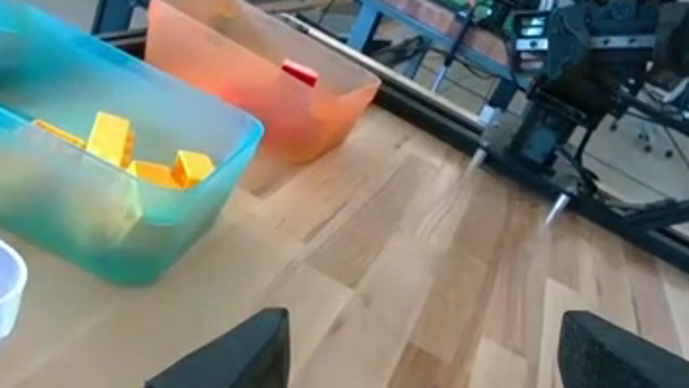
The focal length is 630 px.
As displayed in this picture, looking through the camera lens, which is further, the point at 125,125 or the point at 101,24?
the point at 101,24

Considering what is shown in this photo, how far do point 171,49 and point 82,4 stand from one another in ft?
10.118

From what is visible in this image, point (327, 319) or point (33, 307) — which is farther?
point (327, 319)

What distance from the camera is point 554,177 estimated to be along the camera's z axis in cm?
71.2

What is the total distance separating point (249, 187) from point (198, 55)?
0.135m

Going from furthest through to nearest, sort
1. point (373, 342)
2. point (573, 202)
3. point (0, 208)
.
1. point (573, 202)
2. point (373, 342)
3. point (0, 208)

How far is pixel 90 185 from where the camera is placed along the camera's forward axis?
0.294 meters

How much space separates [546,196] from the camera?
71.2 cm

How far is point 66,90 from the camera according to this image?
1.379 feet

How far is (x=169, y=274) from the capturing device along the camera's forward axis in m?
0.345

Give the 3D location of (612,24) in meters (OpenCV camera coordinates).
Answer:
(0.238, -0.151, 0.555)

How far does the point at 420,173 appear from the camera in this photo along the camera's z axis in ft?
2.042

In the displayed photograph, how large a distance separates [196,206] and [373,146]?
33.4cm

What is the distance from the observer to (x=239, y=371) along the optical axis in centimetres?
7.8

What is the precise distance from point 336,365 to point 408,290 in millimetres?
108

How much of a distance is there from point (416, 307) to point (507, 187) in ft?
1.061

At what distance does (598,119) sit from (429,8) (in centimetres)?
115.5

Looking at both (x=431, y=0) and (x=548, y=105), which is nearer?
(x=548, y=105)

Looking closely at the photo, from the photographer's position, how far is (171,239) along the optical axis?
0.315m

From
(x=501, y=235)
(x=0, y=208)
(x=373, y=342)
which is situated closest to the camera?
(x=0, y=208)

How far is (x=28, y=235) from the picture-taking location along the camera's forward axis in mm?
321

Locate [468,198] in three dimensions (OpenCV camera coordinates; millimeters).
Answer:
(123, 5, 617)

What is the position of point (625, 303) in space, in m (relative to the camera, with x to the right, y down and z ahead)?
(0.256, 0.100, 0.553)
